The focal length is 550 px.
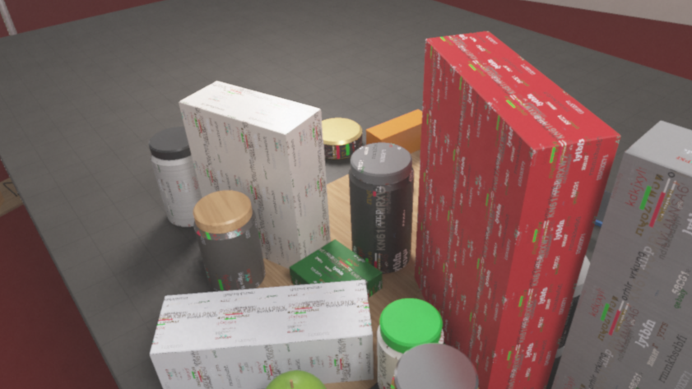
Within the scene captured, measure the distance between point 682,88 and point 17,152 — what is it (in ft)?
4.017

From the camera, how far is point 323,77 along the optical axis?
115.4cm

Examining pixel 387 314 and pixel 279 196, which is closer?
pixel 387 314

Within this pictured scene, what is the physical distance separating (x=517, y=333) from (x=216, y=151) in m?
0.387

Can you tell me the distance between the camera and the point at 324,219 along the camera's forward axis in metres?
0.686

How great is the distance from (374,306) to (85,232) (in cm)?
42.5

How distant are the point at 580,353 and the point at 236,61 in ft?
3.307

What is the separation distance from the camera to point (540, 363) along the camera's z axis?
18.88 inches

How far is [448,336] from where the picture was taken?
0.571 metres

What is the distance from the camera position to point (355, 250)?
675 mm

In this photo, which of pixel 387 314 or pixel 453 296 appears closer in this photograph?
pixel 387 314

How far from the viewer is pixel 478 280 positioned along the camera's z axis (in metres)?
0.463

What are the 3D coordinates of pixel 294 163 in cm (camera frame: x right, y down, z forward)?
(-5.6, -3.4, 59.1)

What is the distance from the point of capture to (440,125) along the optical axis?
19.33 inches

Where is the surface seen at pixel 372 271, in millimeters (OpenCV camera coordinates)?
(31, 90, 642)

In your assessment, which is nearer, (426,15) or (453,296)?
(453,296)

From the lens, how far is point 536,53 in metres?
1.213
